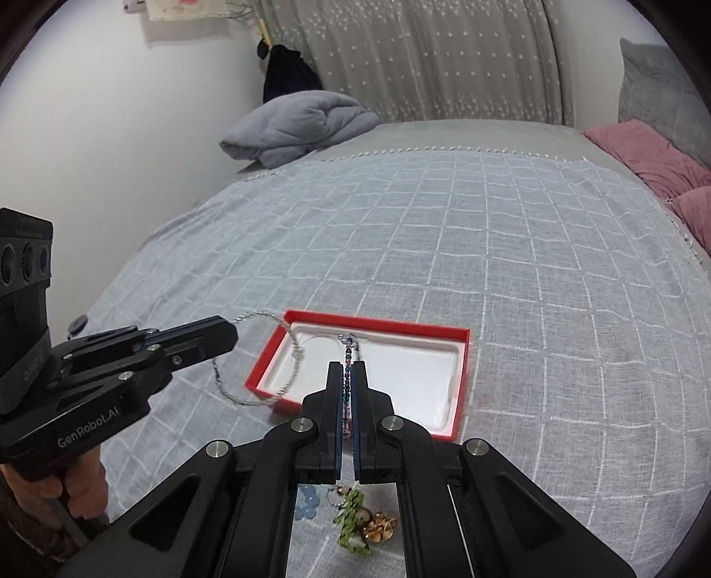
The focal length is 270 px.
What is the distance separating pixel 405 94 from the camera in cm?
164.6

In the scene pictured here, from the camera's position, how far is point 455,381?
7.78 inches

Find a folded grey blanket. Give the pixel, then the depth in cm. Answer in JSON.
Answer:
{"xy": [302, 124], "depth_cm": 90.3}

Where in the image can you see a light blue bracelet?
(308,502)

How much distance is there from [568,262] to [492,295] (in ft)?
0.481

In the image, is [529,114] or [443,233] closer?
[443,233]

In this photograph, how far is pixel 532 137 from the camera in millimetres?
689

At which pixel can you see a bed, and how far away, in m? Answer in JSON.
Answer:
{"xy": [489, 245], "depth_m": 0.357}

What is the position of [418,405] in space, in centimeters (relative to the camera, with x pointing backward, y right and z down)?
(-19.8, 5.6, 8.2)

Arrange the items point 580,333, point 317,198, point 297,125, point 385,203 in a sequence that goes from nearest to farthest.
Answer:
1. point 580,333
2. point 385,203
3. point 317,198
4. point 297,125

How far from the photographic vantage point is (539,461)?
0.499 feet

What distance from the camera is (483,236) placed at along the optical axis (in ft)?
1.222

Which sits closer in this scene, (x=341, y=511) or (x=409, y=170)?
(x=341, y=511)

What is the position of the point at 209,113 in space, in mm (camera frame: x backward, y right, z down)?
(-1480, -1028, -1388)

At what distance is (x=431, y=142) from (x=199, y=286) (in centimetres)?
81.7

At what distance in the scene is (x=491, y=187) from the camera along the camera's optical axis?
48.0 cm

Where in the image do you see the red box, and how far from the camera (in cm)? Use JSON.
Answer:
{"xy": [462, 373], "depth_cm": 19.9}

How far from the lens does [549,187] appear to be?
1.422 feet

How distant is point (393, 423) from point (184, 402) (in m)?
0.318

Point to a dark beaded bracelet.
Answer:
(348,355)

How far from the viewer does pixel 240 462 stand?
0.065 metres

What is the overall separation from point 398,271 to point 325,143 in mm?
912
